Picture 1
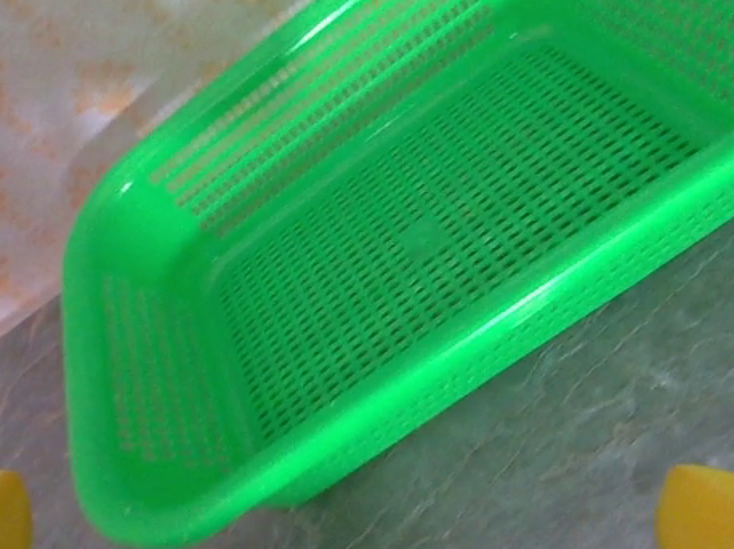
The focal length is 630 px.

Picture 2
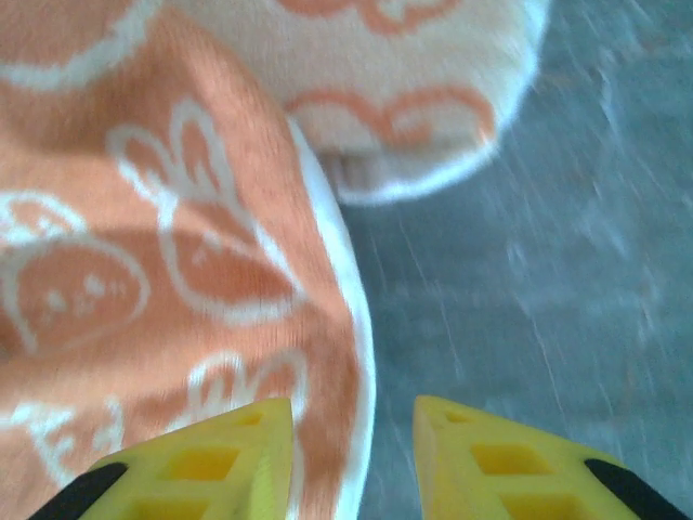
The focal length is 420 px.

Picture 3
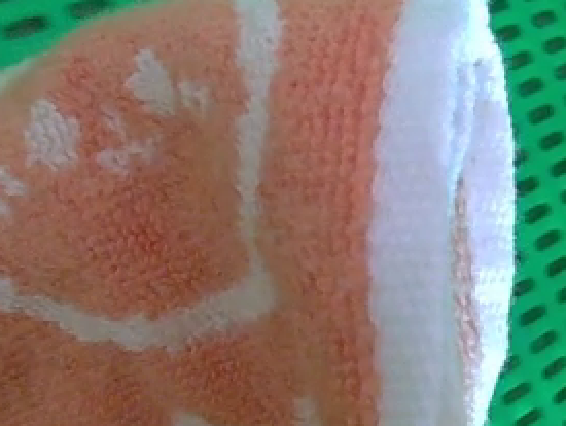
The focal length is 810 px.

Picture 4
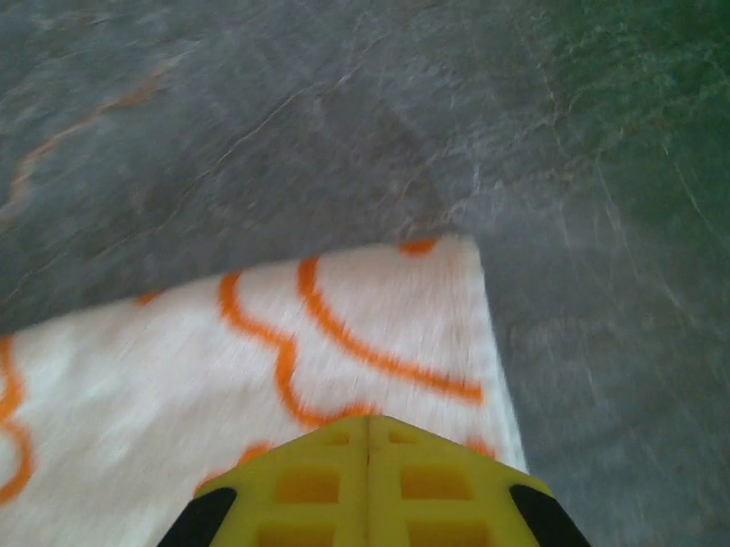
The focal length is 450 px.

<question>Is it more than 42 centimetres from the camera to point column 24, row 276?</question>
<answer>No</answer>
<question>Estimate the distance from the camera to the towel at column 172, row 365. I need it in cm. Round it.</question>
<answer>15 centimetres</answer>
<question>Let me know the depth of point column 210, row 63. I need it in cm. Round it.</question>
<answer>17 centimetres</answer>
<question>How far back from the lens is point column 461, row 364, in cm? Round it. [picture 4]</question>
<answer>14 centimetres</answer>
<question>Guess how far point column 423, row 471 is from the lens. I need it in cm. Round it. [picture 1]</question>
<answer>31 centimetres</answer>
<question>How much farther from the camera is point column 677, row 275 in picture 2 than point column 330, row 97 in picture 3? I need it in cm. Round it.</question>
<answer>3 centimetres</answer>
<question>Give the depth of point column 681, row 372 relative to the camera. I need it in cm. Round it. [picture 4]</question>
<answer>14 centimetres</answer>
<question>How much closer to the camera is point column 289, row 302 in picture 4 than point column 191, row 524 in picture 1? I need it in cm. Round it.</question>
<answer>9 centimetres</answer>
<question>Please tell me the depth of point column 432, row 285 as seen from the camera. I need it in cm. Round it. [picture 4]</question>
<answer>14 centimetres</answer>
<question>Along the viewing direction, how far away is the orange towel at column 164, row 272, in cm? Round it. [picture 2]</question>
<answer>13 centimetres</answer>
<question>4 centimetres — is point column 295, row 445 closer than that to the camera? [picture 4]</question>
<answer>No</answer>
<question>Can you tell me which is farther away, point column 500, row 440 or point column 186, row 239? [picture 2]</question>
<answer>Point column 186, row 239</answer>
